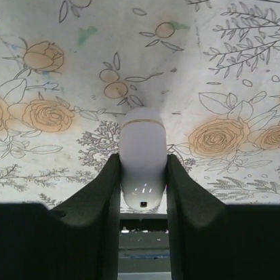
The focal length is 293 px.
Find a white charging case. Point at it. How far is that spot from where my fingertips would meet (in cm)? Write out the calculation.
Where the fingertips would meet: pixel (147, 157), depth ≈ 14.9 cm
White charging case: pixel (141, 141), depth ≈ 12.6 cm
Ahead = object depth - fingertip depth = 12.6 - 14.9 = -2.3 cm
Right of the fingertips ≈ -0.2 cm
Down from the fingertips ≈ -1.0 cm
Straight-line distance = sqrt(ahead^2 + right^2 + down^2) = sqrt((-2.3)^2 + (-0.2)^2 + (-1.0)^2) = 2.5 cm
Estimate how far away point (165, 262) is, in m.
0.35
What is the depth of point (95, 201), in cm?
8.5
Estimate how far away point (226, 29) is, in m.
0.13
